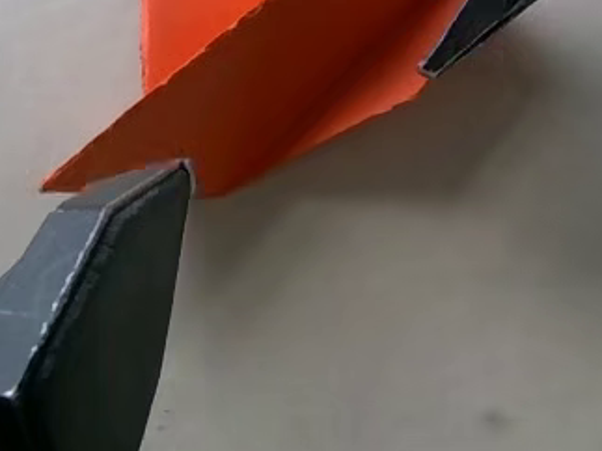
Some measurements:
**Question:** Estimate how far from the lens point (576, 373) is. (in millimetres)
**Answer:** About 165 millimeters

**Question:** What's the depth to point (248, 448)? (in millimetres)
**Answer:** About 155 millimeters

**Question:** Between the paper airplane at pixel (282, 36) and point (576, 373), how far is it? (in millimetres)
**Answer:** About 103 millimeters

**Question:** Give the depth of the paper airplane at pixel (282, 36) relative to the camera. (in millimetres)
**Answer:** About 169 millimeters

**Question:** Going by depth from the camera, is point (211, 382) the nearer one relative to point (114, 293)? Reply YES or NO.
**Answer:** NO

**Question:** Which is farther out, point (133, 353) or point (524, 54)?
**Answer:** Point (524, 54)

**Question:** Estimate the distance that separates point (524, 54) and point (211, 382). (in millimetres)
**Answer:** About 130 millimeters

**Question:** How far is point (403, 32) from where the picture was taken? (in millimetres)
**Answer:** About 204 millimeters

